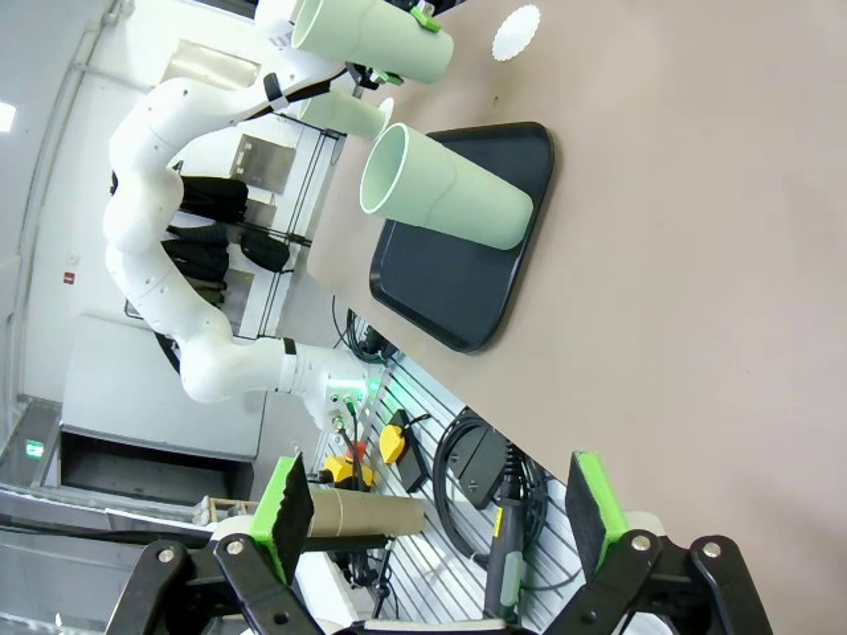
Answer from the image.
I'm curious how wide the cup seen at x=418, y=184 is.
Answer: About 0.073 m.
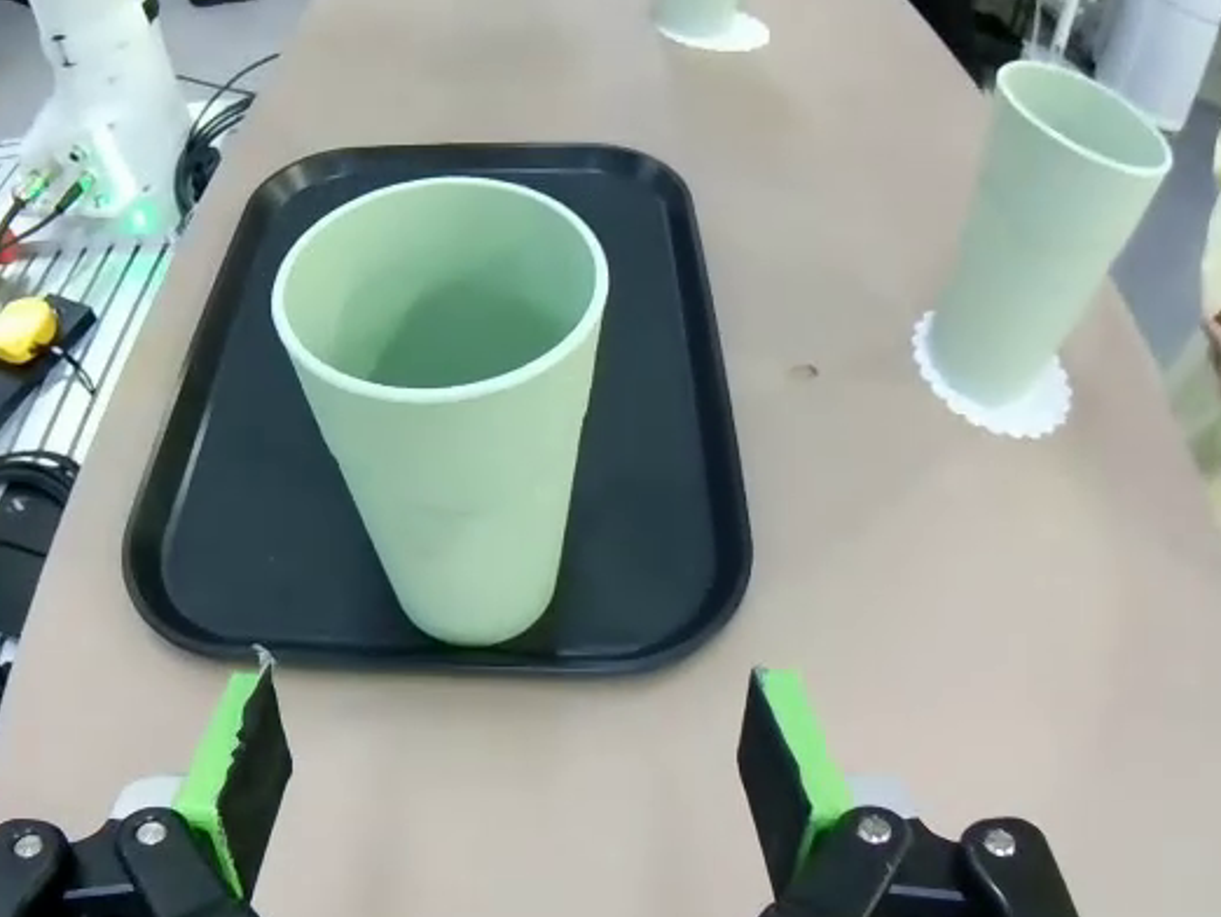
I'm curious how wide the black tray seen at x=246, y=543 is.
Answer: About 0.261 m.
